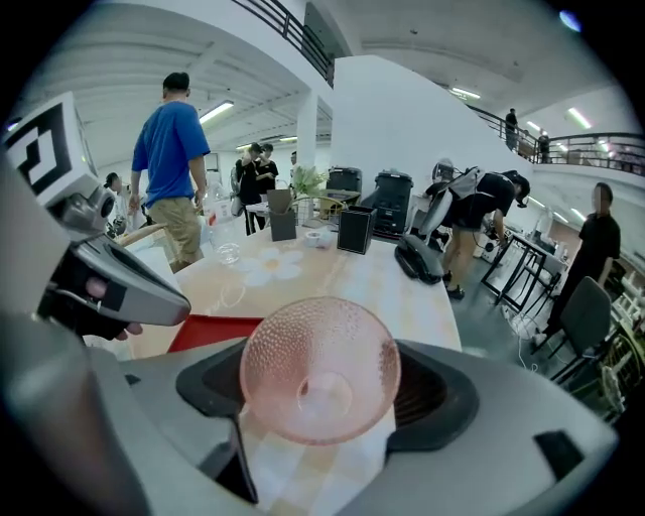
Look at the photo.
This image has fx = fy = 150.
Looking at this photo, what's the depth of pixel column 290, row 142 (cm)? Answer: The camera is 350 cm from pixel column 290, row 142.
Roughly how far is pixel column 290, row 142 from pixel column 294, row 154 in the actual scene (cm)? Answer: Straight line: 198 cm.
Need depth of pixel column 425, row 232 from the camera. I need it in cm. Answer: I'd estimate 119 cm.
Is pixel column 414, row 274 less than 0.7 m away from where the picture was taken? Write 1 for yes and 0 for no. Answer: 1
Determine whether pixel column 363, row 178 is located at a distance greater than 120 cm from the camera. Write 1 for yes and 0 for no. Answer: 1
